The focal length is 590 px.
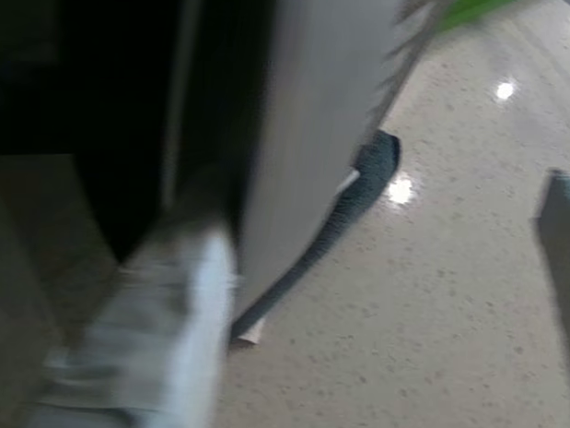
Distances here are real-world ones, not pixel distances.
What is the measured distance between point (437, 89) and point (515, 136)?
0.201 feet

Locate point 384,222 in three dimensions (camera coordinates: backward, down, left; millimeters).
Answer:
(-335, 5, -57)

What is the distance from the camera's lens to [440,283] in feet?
1.063

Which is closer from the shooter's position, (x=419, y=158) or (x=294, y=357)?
(x=294, y=357)

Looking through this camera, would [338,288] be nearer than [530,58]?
Yes

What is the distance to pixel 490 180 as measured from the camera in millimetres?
367

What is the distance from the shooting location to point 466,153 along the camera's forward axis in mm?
374

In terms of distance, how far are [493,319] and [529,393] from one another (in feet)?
0.140

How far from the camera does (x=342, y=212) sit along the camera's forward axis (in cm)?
32.1

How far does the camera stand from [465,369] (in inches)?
11.90

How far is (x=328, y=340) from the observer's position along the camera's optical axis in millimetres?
295

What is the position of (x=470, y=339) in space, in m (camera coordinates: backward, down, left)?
(-0.311, 0.067, -0.100)

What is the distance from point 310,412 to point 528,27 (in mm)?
338

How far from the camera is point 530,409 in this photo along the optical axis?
0.981 ft

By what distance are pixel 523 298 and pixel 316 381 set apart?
13.5 centimetres

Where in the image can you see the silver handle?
(317, 68)

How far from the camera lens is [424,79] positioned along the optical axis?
396 millimetres
